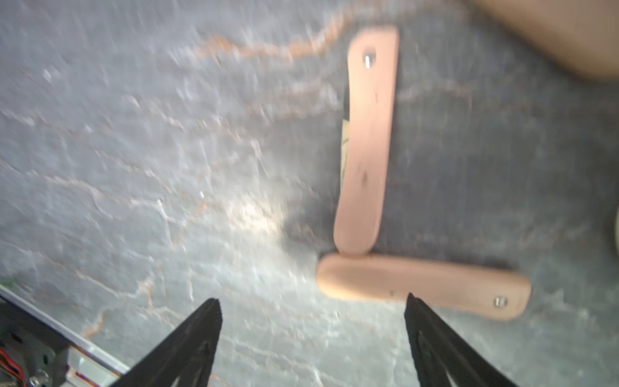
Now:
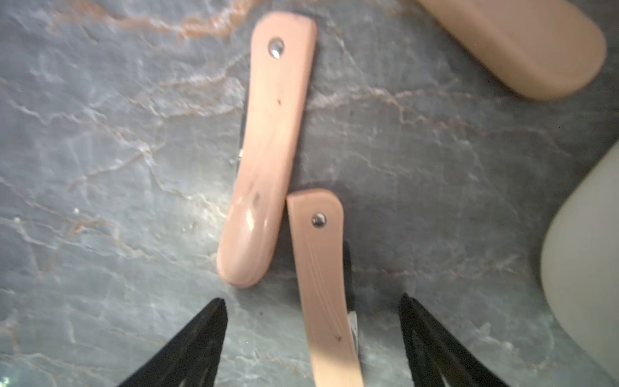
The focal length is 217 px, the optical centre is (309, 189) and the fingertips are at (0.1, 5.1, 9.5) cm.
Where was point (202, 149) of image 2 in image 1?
[300, 143]
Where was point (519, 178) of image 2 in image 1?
[588, 152]
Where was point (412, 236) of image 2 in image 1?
[481, 208]
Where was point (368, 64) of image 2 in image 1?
[440, 64]
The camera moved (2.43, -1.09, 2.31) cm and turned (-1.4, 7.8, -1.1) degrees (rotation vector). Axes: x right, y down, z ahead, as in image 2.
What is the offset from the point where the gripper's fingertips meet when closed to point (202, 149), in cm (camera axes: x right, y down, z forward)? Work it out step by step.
Same point in image 1: (300, 143)
Lens distortion: small
Without the rotation = (300, 143) rotated by (1.4, -7.8, 1.1) degrees = (271, 136)
Shift in x = 271 - 202 = 69 px
Pixels from centre = 271 - 309 = -38 px
Depth = (focal length * move right - pixels from centre * move ahead) / shift = (217 * 2.43 - (-38) * 2.31) / 69 = (527.31 - (-87.78)) / 69 = 615.09 / 69 = 8.9 cm
Right of the camera = (x - centre x) * depth / focal length = (202 - 309) * 8.9 / 217 = -4.4 cm
Down from the camera = (y - centre y) * depth / focal length = (149 - 189) * 8.9 / 217 = -1.6 cm
From the fingertips = (right, down, depth) - fingertips = (-4.4, -1.6, 8.9) - (0.1, 5.1, 9.5) = (-4.5, -6.7, -0.6) cm
Between the fingers? no
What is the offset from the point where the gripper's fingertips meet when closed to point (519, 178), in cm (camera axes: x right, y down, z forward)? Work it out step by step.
Same point in image 1: (588, 152)
Lens distortion: small
Without the rotation = (588, 152) rotated by (1.4, -7.8, 1.1) degrees = (522, 157)
Shift in y = 157 - 178 = -21 px
Pixels from centre = 157 - 189 = -32 px
Depth = (focal length * move down - pixels from centre * move ahead) / shift = (217 * (-1.09) - (-32) * 2.31) / (-21) = (-236.53 - (-73.92)) / (-21) = -162.61 / (-21) = 7.7 cm
Right of the camera = (x - centre x) * depth / focal length = (519 - 309) * 7.7 / 217 = 7.5 cm
Down from the camera = (y - centre y) * depth / focal length = (178 - 189) * 7.7 / 217 = -0.4 cm
From the fingertips = (right, down, depth) - fingertips = (7.5, -0.4, 7.7) - (0.1, 5.1, 9.5) = (7.4, -5.5, -1.8) cm
Between the fingers? no
